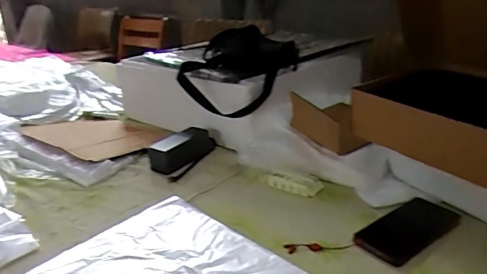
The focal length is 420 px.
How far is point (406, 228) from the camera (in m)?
0.603
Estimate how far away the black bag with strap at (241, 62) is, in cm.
85.3
